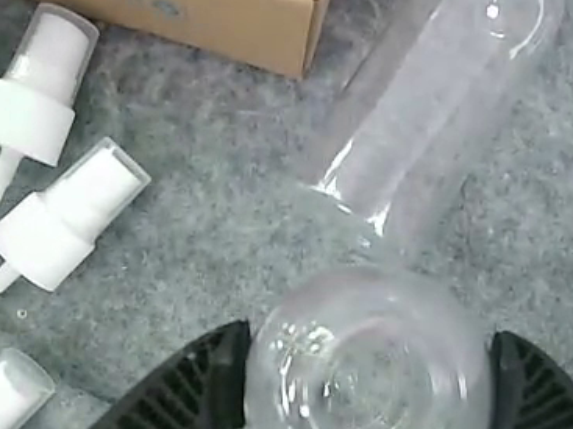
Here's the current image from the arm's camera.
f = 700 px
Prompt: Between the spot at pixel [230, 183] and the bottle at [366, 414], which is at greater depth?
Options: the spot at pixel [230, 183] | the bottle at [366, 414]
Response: the spot at pixel [230, 183]

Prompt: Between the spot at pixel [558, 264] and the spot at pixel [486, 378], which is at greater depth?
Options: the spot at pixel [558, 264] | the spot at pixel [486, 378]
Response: the spot at pixel [558, 264]

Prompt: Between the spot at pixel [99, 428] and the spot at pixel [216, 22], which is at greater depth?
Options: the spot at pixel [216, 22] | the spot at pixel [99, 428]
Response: the spot at pixel [216, 22]

